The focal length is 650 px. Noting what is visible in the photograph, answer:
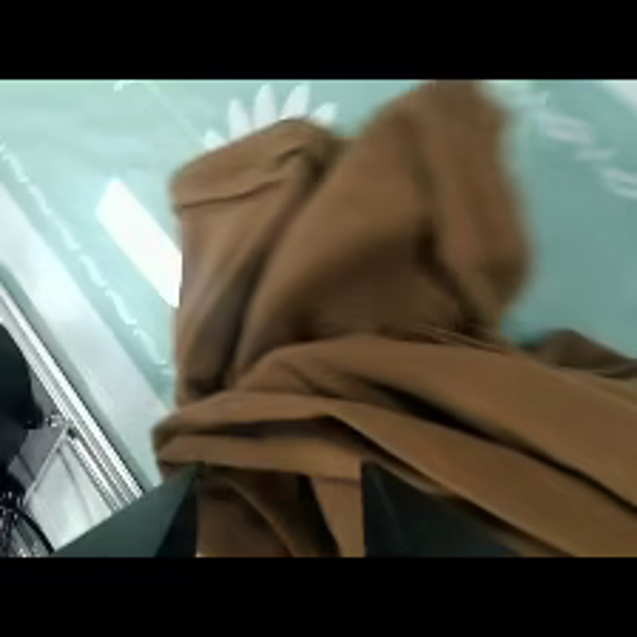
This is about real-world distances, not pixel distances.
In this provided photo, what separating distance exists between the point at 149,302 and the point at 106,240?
54 millimetres

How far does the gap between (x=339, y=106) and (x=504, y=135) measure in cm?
8.0

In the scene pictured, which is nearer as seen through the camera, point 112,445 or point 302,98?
point 302,98

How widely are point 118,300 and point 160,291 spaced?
42 millimetres

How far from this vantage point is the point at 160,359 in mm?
407

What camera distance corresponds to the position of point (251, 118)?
13.27 inches

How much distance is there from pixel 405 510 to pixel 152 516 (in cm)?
6.0

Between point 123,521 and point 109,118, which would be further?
point 109,118

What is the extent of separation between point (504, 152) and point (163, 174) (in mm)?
198

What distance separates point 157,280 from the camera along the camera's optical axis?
398mm

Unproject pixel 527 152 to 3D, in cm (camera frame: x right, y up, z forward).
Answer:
(10.0, 8.1, 26.1)

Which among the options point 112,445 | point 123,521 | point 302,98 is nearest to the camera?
point 123,521

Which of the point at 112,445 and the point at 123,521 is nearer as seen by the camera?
the point at 123,521

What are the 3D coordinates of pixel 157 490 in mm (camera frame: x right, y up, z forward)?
(-30, -35, 167)

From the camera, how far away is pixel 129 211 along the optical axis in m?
0.405

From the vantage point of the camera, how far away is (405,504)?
160mm

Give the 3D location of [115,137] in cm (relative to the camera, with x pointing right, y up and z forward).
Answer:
(-10.0, 13.4, 40.3)

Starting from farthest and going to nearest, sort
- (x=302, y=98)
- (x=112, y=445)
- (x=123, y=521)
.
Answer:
(x=112, y=445) → (x=302, y=98) → (x=123, y=521)

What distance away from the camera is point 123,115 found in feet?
1.298

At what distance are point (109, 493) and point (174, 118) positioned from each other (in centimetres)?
25.6

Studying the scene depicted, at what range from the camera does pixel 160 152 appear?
0.381 meters

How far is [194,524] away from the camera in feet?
0.585

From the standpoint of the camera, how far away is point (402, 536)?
0.154m
